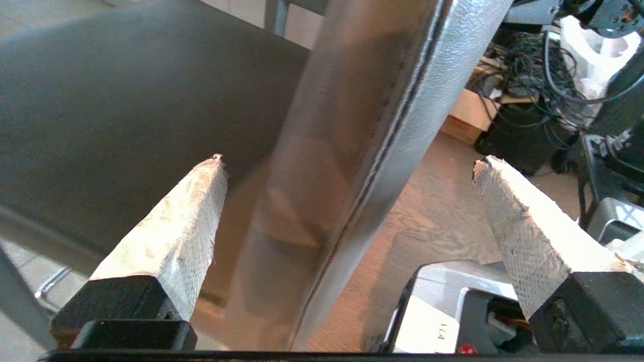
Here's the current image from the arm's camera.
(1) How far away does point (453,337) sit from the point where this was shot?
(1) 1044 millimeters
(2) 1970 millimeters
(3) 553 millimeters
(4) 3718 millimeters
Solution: 3
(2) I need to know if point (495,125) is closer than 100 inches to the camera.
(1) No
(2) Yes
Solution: 2
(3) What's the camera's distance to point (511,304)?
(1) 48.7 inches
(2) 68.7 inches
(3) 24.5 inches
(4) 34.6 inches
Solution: 3
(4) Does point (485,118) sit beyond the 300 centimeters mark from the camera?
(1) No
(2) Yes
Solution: 1
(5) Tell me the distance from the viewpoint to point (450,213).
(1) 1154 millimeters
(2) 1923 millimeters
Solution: 1
